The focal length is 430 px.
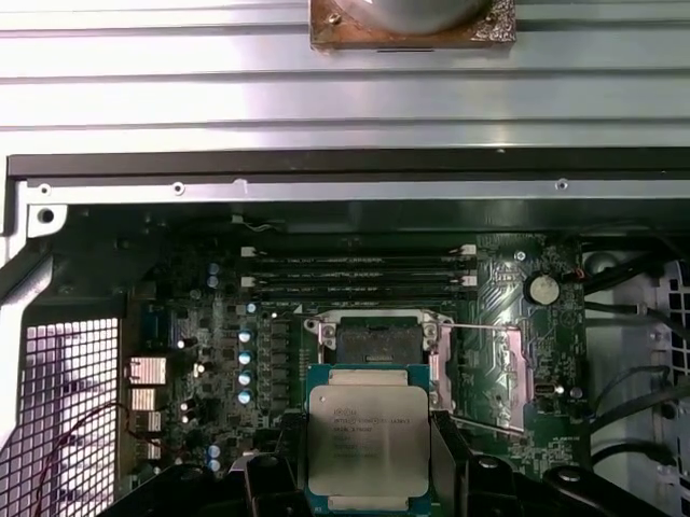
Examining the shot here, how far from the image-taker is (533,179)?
0.15 m

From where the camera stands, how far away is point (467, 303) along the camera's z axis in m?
0.30

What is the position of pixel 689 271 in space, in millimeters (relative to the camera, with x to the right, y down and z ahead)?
(231, 6, 281)

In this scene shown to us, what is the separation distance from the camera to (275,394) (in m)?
0.29

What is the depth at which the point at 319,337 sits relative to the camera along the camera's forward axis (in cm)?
29.2

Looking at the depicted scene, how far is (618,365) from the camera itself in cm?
30.4

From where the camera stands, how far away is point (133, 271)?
0.784 feet

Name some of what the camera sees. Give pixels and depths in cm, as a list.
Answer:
- uncovered socket (372, 343): 29.3 cm
- cpu (368, 443): 15.0 cm

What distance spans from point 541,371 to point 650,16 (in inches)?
11.14

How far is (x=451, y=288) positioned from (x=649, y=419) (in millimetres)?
172

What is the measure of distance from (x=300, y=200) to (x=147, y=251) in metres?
0.14

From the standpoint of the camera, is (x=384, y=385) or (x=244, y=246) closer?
(x=384, y=385)

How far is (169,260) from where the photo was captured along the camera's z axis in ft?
0.99

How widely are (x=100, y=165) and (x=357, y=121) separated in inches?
8.30

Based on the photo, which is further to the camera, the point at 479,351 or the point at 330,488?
the point at 479,351

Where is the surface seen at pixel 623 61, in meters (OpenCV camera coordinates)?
(0.214, -0.154, 0.323)

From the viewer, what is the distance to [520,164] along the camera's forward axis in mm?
150

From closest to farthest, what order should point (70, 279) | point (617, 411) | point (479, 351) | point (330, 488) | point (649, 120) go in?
point (330, 488), point (70, 279), point (617, 411), point (479, 351), point (649, 120)
